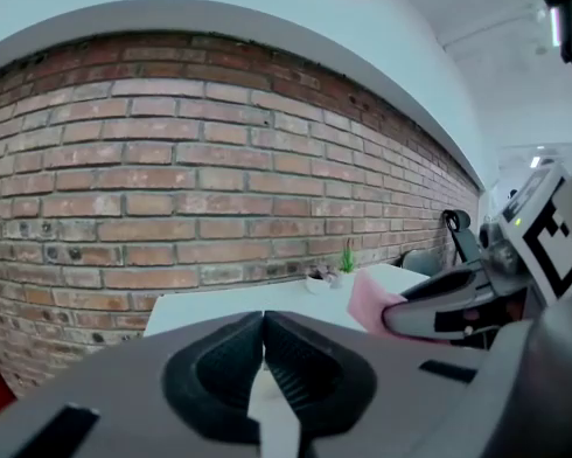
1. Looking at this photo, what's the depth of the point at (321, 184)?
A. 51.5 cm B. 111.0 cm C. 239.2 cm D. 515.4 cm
A
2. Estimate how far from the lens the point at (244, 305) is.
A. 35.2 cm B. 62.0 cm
A
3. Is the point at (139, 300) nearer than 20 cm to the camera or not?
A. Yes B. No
B
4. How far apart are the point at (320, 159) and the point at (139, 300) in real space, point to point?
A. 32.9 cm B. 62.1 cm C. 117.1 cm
B
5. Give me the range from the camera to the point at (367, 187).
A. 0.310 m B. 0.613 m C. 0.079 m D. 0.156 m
B
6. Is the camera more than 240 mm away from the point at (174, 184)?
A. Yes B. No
A
